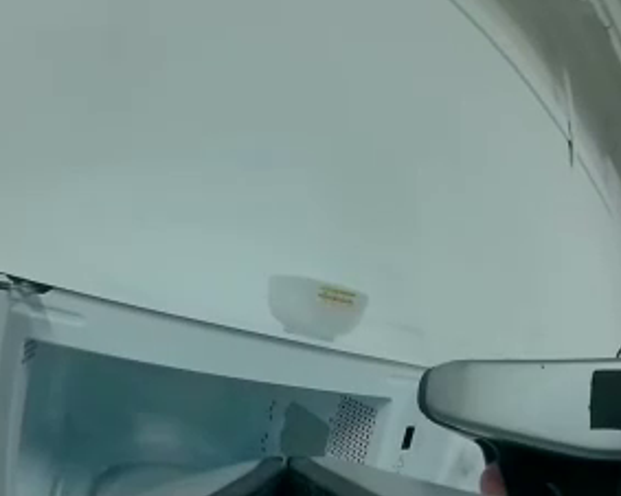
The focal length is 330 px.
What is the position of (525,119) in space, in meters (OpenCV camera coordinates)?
(0.815, -0.506, 1.153)

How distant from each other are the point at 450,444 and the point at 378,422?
6.9 centimetres

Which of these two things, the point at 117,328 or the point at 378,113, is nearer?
the point at 117,328

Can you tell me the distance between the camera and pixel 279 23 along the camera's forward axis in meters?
0.594

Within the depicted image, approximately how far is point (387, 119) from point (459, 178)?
26.6 cm

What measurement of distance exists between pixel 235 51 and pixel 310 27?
19.4 cm

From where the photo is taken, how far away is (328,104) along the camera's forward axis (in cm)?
62.8

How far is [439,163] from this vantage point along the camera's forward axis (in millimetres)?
795

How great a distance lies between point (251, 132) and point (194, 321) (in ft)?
1.349

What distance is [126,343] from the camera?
0.175m

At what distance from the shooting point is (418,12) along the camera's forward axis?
852 mm

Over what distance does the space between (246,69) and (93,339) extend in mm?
523

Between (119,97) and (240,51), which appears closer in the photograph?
(119,97)

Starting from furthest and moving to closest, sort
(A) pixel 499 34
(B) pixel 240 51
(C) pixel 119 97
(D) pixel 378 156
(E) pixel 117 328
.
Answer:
(A) pixel 499 34
(D) pixel 378 156
(B) pixel 240 51
(C) pixel 119 97
(E) pixel 117 328

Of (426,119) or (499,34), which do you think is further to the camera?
(499,34)

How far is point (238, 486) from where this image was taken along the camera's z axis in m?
0.079

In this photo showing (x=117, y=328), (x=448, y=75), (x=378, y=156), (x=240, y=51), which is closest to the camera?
(x=117, y=328)

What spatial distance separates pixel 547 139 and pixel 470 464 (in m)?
1.482

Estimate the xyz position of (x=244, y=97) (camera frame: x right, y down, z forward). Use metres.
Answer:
(-0.105, -0.253, 0.534)

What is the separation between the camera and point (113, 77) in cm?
42.1

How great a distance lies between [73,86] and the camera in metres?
0.389

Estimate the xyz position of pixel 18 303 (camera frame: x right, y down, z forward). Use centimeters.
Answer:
(-16.2, 2.6, 14.3)

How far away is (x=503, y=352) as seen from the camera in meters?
0.899
